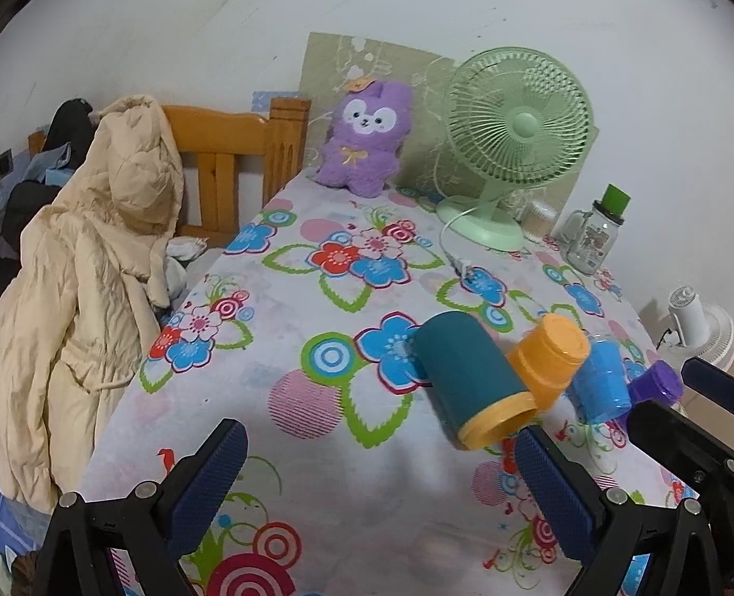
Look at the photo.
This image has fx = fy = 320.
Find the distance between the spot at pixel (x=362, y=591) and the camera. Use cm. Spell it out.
Thirteen centimetres.
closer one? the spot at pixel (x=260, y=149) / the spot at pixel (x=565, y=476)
The spot at pixel (x=565, y=476).
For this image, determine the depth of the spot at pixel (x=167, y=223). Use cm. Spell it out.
Sixty-two centimetres.
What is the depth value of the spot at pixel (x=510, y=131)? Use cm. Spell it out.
Thirty-six centimetres.
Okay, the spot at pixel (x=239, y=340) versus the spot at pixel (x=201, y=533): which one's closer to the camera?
The spot at pixel (x=201, y=533).
